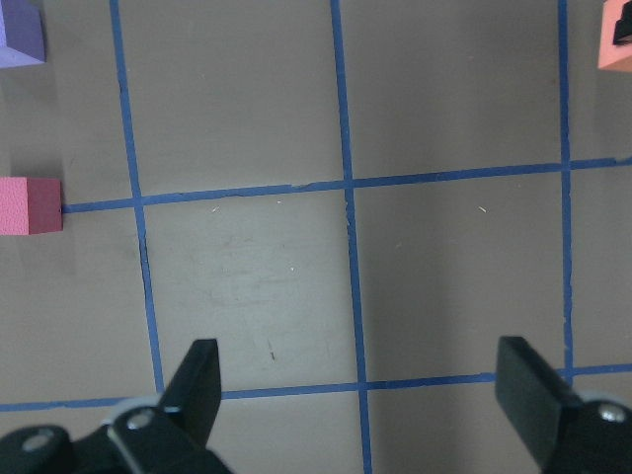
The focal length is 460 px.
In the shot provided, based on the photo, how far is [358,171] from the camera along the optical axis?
512mm

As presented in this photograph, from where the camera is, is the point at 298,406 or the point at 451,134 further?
the point at 298,406

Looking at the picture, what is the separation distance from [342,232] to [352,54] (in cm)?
19.3

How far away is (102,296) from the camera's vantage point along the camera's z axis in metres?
0.536

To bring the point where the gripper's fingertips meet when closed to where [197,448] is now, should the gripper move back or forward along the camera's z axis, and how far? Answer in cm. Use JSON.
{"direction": "back", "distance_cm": 7.7}

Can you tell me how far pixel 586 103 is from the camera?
49.8 cm

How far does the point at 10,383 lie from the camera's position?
0.550 meters

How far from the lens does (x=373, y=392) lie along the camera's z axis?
54.1 centimetres

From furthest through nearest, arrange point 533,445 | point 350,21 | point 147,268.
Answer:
point 147,268 > point 350,21 > point 533,445

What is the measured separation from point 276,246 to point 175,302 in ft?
0.443

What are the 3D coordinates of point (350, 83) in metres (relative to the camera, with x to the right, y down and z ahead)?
(0.028, -0.165, 0.502)

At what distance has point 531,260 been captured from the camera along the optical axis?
51.9 cm

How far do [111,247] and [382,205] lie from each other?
0.313 meters

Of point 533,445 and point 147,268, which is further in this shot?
point 147,268

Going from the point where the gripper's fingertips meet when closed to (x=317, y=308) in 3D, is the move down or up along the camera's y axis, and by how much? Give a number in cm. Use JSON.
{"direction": "down", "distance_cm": 4.6}

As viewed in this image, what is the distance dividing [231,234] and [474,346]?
0.307 meters

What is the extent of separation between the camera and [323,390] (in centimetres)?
54.3

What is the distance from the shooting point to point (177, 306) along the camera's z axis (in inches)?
21.07

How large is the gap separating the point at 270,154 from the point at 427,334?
271 mm

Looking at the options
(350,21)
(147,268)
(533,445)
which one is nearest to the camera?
(533,445)

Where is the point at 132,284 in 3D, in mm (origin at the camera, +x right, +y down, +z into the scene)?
(-221, 57, 533)

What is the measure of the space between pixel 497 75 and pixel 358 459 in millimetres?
467

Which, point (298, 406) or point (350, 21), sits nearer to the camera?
point (350, 21)

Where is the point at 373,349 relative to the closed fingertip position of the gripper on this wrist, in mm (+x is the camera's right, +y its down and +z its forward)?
(46, 93, 376)

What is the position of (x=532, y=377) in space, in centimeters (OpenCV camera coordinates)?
(5.3, 3.6, 11.8)

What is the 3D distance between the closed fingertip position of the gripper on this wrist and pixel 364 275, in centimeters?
36.8

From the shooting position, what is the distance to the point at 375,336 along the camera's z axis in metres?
0.533
